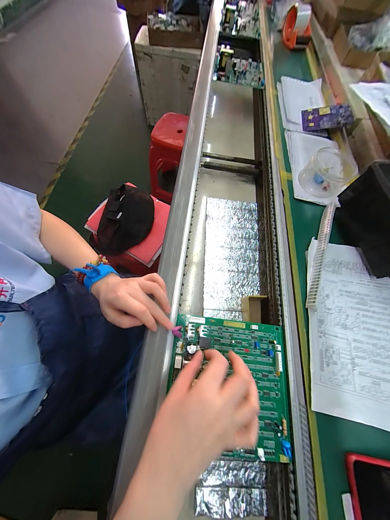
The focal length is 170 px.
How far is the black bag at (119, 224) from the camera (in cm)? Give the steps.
Edges: (146, 192), (97, 252)
Physical size ≈ 29.3 cm
Size in the image = √((146 − 97)² + (252 − 192)²) = 77 px
Depth = focal length × physical size / size in the image = 170 × 29.3 / 77 = 64.7 cm
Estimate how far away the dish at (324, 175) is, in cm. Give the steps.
Edges: (346, 154), (308, 193)
Physical size ≈ 12.6 cm
Size in the image = √((346 − 308)² + (193 − 154)²) = 54 px
Depth = focal length × physical size / size in the image = 170 × 12.6 / 54 = 39.7 cm
